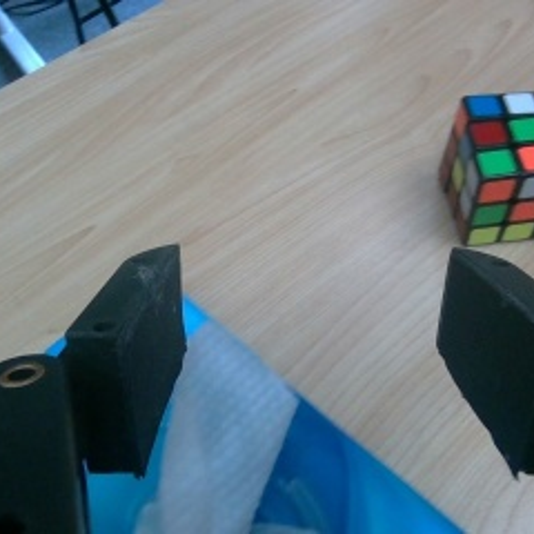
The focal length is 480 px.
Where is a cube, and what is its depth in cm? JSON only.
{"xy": [523, 163], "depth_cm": 22.4}
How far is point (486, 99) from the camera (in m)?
0.247
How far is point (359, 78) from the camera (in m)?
0.356
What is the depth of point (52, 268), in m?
0.301
